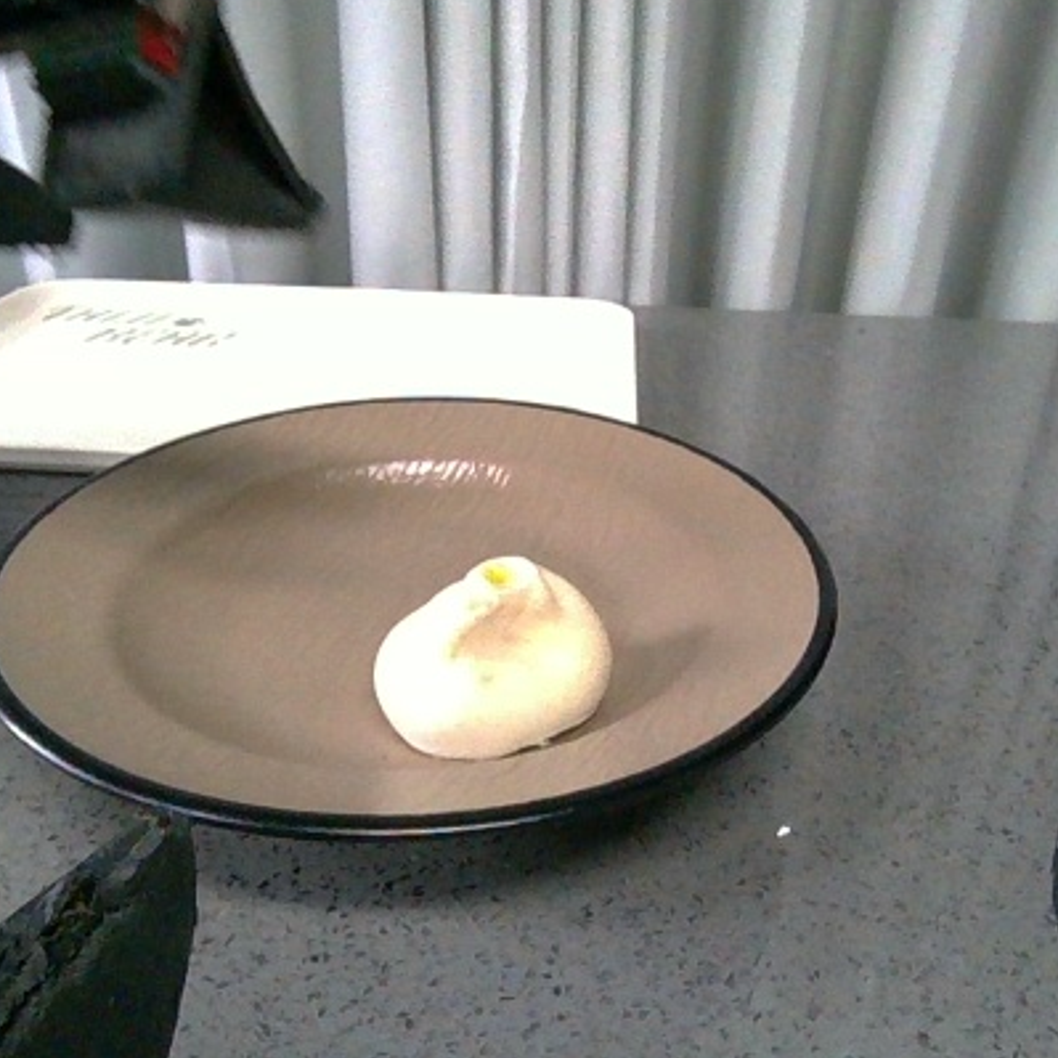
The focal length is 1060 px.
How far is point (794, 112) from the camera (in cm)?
64.0
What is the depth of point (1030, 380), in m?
0.598
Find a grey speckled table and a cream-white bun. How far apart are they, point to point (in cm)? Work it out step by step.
Grey speckled table: at (783, 1022), depth ≈ 21.8 cm
Cream-white bun: at (494, 658), depth ≈ 23.7 cm
Gap in the image plane ≈ 9.6 cm
Depth gap = 23.7 − 21.8 = 1.9 cm
Straight-line distance = √(gap in the image plane² + depth gap²) = √(9.6² + 1.9²) = 9.8 cm
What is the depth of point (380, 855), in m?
0.257
